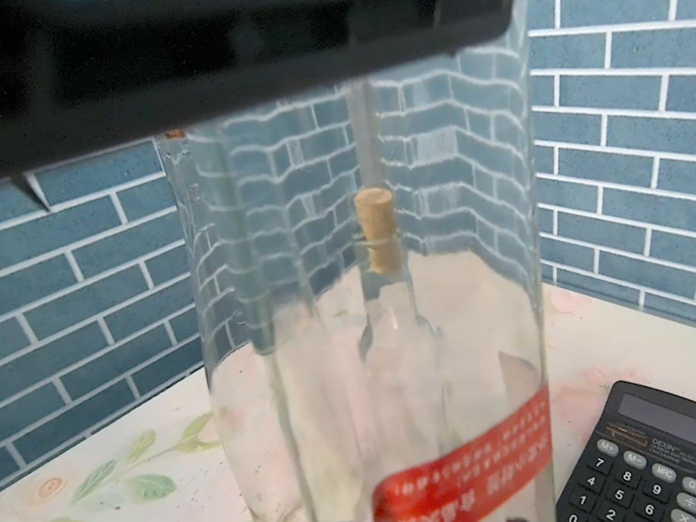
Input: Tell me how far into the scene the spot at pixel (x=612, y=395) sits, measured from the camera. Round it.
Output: 40 centimeters
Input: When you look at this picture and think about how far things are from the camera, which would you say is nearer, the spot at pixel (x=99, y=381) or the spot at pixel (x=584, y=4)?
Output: The spot at pixel (x=584, y=4)
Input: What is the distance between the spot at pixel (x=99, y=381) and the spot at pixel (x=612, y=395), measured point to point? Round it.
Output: 58 centimeters
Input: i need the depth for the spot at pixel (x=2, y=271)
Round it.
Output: 55 centimeters
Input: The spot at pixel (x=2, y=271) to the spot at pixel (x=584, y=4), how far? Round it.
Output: 67 centimeters
